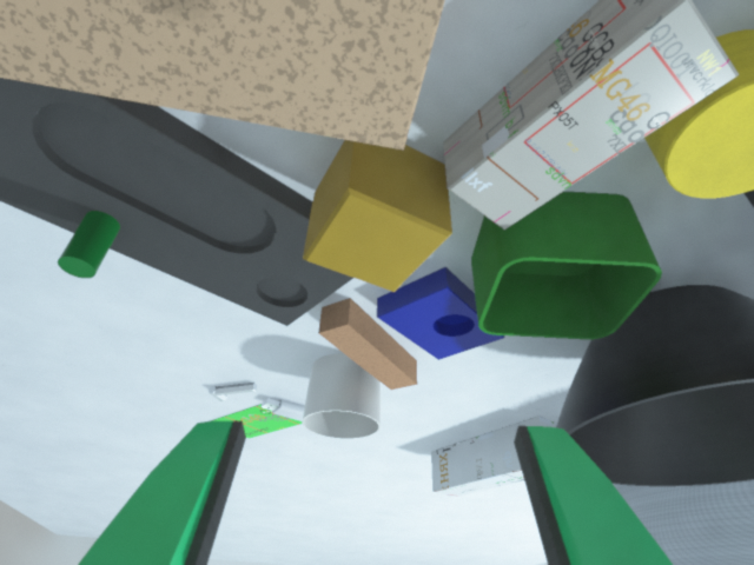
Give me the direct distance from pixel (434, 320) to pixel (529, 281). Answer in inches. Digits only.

2

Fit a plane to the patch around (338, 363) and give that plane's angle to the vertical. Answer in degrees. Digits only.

4

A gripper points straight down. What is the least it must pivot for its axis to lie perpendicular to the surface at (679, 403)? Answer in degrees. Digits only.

59

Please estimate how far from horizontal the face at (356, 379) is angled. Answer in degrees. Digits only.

87

